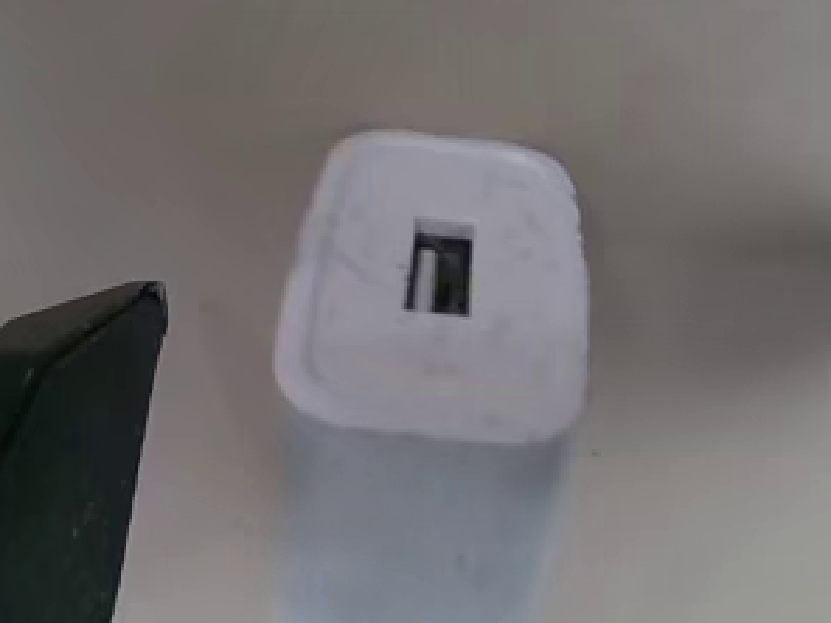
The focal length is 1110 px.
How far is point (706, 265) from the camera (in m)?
0.108
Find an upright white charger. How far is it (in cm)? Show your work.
Pixel: (433, 402)
Endpoints: (290, 457), (568, 457)
Size in pixels = 568 − 290 = 278 px
Real size ≈ 2.2 cm
Distance from the camera = focal length × real size / size in pixels = 1110 × 2.2 / 278 = 8.8 cm
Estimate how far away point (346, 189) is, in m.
0.093
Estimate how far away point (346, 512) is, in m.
0.090
